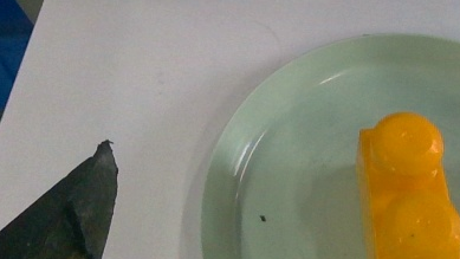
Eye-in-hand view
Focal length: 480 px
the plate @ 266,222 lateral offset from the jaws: left 0.7 cm
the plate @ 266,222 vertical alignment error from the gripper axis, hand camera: down 10.2 cm
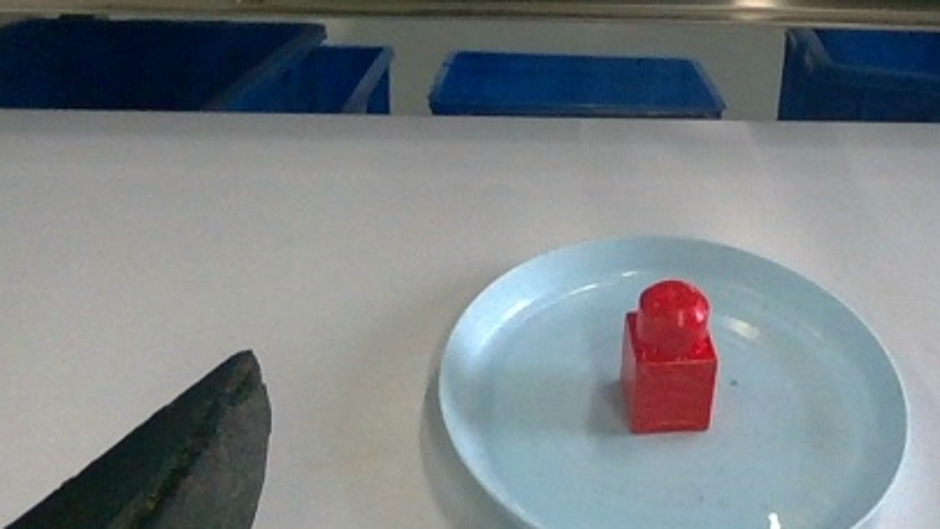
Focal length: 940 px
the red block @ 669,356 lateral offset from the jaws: right 2.6 cm
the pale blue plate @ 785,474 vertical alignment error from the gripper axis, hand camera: down 19.8 cm
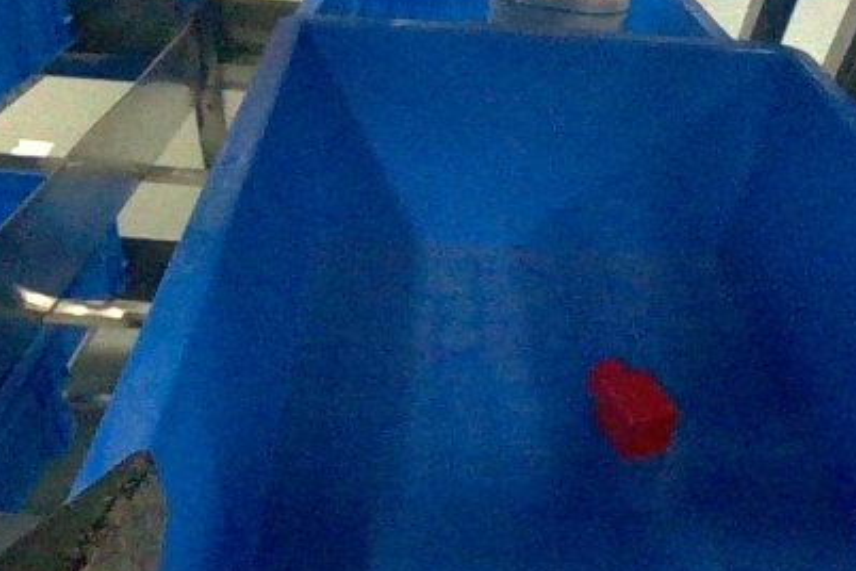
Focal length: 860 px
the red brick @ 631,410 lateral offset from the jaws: right 9.3 cm
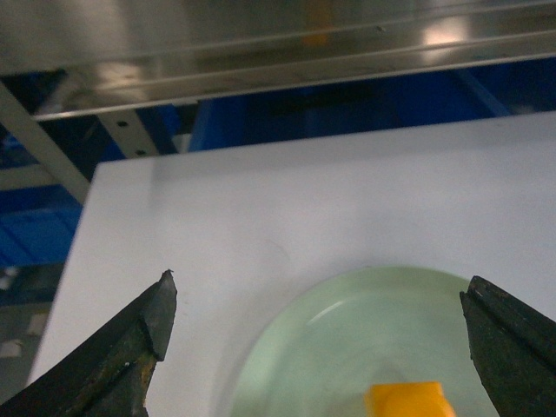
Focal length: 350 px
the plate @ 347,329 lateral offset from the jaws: right 2.9 cm
